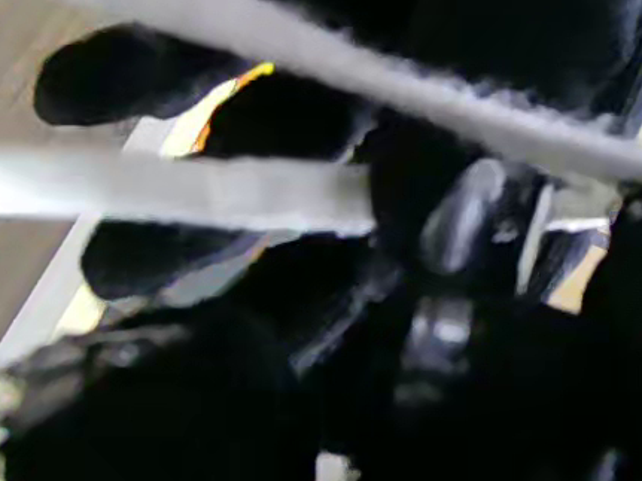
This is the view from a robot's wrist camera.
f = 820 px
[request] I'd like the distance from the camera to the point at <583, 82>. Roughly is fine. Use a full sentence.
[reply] The point at <583, 82> lies at roughly 4 inches from the camera.
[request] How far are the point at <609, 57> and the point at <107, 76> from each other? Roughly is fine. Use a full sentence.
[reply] The segment joining the point at <609, 57> and the point at <107, 76> has a length of 4 inches.
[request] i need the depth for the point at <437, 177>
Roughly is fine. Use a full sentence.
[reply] The estimated depth of the point at <437, 177> from the camera is 4 inches.
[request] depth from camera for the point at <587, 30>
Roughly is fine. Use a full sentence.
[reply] In this image, the depth of the point at <587, 30> is roughly 4 inches.
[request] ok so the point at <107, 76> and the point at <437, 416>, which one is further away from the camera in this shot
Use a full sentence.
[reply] Ranking the point at <107, 76> and the point at <437, 416> by depth, the farther comes out as the point at <107, 76>.
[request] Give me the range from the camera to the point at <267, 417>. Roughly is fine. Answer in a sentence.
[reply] The distance from the camera to the point at <267, 417> comes out to 3 inches.
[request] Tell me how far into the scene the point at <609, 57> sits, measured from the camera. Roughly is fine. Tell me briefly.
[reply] The point at <609, 57> sits 4 inches from the camera.
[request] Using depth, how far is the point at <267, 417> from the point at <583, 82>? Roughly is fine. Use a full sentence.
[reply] In the real scene, the point at <267, 417> and the point at <583, 82> are separated by 2 inches, point to point.
